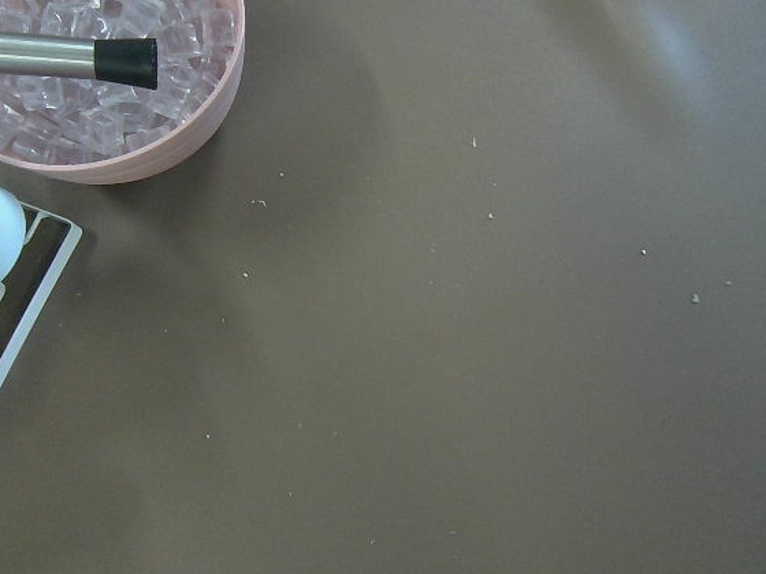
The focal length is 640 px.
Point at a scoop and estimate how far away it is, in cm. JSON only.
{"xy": [114, 60], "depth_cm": 38.6}
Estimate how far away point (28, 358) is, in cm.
42.2
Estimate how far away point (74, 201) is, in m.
0.454
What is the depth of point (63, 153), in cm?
40.5
